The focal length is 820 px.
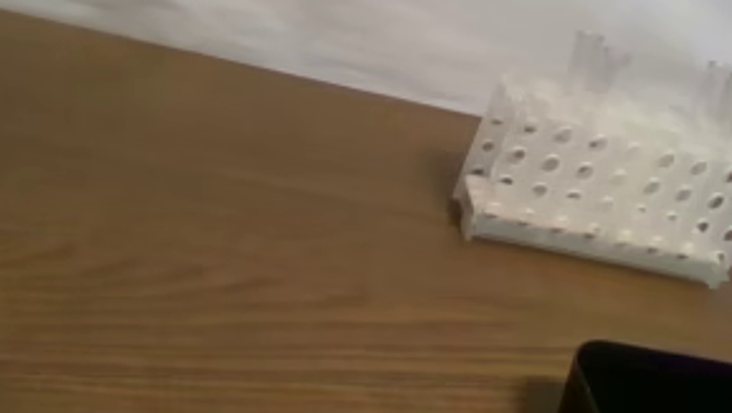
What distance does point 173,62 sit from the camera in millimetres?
599

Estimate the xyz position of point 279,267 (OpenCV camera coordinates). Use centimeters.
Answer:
(-4.5, 3.2, 43.1)

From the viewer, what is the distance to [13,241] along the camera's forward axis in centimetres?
38.7

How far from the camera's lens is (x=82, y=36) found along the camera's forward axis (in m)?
0.592

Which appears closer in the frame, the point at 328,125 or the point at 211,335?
the point at 211,335

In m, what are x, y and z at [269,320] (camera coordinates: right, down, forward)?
(-0.046, 0.054, 0.394)

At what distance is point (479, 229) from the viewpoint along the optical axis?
504mm

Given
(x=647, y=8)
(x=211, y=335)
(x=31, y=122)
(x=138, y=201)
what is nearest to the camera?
(x=211, y=335)

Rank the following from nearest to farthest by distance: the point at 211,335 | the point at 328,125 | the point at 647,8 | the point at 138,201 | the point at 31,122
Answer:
the point at 211,335
the point at 138,201
the point at 31,122
the point at 328,125
the point at 647,8

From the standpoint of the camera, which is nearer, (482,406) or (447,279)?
(482,406)

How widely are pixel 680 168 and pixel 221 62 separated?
0.338 m

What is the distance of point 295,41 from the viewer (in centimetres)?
62.1

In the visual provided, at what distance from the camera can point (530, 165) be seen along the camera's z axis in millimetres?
490

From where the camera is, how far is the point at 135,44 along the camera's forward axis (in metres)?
0.609

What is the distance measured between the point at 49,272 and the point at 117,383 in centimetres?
7.5

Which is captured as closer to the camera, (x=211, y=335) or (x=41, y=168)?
(x=211, y=335)

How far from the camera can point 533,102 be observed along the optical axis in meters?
0.479

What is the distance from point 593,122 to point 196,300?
0.252 metres

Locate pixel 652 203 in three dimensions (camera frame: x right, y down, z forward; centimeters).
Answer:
(17.6, -0.2, 51.0)

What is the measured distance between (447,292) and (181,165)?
0.568 feet

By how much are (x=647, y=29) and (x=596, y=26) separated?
0.041m

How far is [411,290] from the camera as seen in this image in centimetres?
44.7

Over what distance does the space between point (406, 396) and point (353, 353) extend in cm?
3.3
